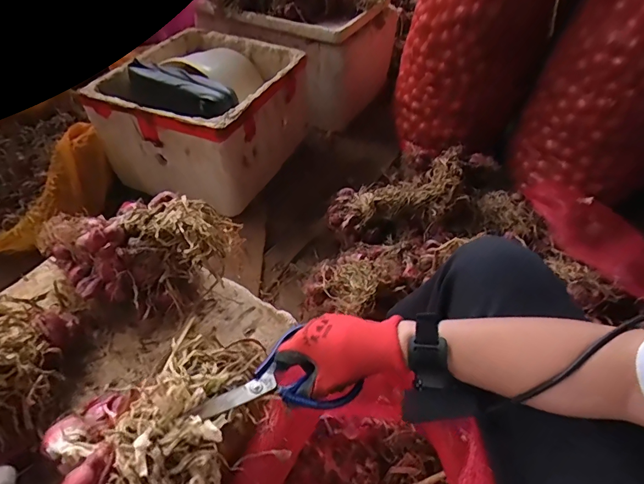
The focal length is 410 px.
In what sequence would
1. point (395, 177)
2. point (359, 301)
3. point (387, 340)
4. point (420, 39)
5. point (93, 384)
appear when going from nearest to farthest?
point (387, 340)
point (93, 384)
point (359, 301)
point (420, 39)
point (395, 177)

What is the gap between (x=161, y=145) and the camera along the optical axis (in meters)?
1.047

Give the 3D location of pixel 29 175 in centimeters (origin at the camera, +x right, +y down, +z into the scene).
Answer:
(-79.1, -18.1, 110.4)

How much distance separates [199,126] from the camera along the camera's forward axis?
3.073 ft

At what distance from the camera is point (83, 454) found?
396 millimetres

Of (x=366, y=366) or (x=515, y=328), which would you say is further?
(x=366, y=366)

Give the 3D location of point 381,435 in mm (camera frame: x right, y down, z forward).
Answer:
(87, 282, 594)

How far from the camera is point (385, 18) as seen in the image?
1.530m

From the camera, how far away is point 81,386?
1.695 feet

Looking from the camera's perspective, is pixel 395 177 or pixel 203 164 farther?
pixel 395 177

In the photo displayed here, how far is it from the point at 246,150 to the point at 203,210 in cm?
57.1

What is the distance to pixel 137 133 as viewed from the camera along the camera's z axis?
1051 millimetres

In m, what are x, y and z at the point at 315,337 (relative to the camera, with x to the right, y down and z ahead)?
(-0.007, 0.101, 0.431)

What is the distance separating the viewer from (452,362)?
0.385 meters

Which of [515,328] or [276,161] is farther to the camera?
[276,161]

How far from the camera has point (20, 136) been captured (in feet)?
4.008

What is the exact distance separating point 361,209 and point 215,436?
810mm

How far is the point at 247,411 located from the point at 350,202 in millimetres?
749

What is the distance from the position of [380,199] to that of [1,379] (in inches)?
33.81

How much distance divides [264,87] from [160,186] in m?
0.405

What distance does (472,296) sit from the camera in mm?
488

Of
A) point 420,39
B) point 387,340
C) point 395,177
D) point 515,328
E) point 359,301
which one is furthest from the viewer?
point 395,177

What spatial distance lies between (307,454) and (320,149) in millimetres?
1127
